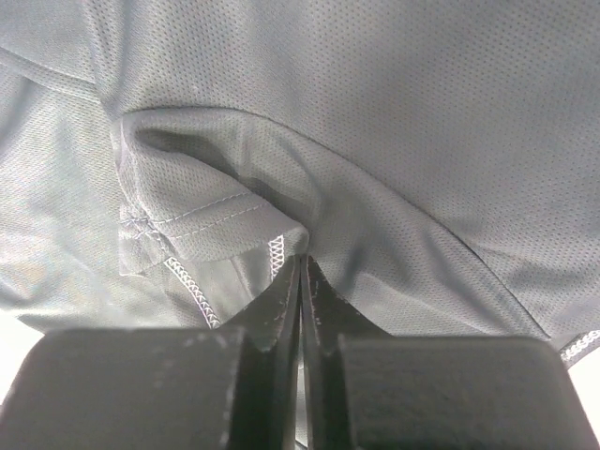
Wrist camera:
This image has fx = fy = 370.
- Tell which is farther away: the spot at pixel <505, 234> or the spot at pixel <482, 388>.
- The spot at pixel <505, 234>
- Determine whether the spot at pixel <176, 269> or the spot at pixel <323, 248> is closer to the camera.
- The spot at pixel <323, 248>
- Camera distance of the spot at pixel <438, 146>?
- About 114 millimetres
